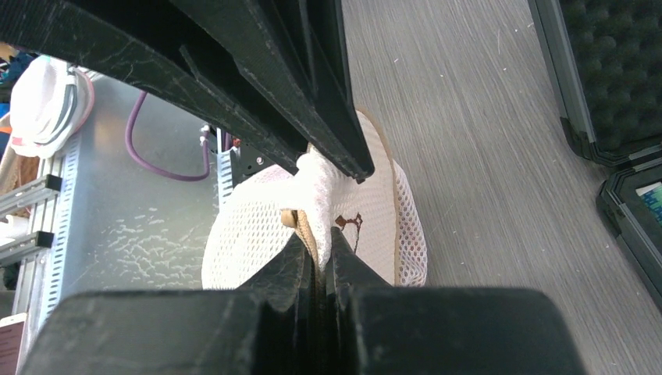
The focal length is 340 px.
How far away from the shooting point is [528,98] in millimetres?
387

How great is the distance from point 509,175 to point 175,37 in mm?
366

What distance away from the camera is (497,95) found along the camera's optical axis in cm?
40.2

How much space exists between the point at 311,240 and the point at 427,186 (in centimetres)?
31.5

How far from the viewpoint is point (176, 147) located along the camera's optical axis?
1.899ft

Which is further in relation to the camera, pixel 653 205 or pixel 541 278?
pixel 541 278

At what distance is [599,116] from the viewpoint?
294 millimetres

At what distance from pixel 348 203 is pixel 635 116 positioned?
305 mm

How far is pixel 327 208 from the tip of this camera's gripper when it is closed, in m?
0.034

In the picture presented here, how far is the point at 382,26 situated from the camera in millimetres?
498

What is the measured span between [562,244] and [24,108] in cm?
90.6

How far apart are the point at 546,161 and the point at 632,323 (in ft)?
0.543

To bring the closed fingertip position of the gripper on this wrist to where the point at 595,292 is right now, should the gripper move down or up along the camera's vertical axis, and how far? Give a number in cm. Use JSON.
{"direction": "down", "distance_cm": 7.6}

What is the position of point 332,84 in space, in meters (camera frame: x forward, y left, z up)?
(0.117, -0.002, 0.037)

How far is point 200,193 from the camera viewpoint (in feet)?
1.724

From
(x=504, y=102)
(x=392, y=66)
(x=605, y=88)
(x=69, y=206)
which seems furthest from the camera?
(x=69, y=206)

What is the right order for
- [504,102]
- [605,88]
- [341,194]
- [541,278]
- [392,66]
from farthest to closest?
[392,66]
[504,102]
[541,278]
[605,88]
[341,194]

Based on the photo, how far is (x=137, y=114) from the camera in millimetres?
646

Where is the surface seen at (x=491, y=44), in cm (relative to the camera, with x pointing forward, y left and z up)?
(42.4, -20.8, 18.7)

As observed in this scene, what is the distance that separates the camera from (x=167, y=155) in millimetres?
581

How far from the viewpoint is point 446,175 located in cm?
39.6

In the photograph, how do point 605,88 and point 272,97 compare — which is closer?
point 272,97

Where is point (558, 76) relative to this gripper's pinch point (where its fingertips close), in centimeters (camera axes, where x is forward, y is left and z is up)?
(14.7, -20.9, 12.0)

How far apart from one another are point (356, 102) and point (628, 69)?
11.33 inches

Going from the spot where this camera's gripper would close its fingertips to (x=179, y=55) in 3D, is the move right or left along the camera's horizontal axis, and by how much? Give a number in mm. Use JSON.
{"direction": "left", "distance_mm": 42}

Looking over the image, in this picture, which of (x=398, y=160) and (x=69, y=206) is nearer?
(x=398, y=160)

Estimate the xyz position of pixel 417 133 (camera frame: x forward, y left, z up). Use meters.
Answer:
(0.426, -0.114, 0.074)
